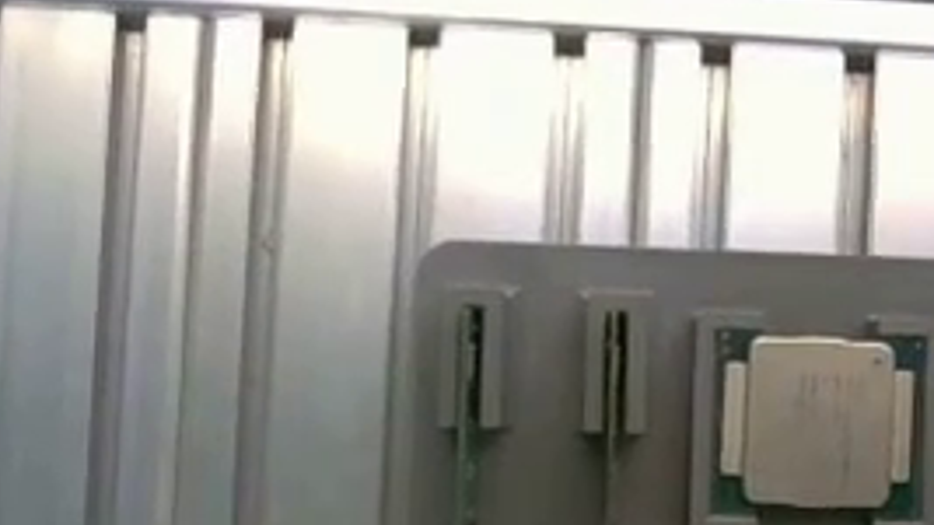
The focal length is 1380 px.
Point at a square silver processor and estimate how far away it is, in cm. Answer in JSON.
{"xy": [816, 421], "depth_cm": 35.4}
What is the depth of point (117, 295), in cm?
37.2
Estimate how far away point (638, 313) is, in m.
0.34
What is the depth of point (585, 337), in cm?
36.6
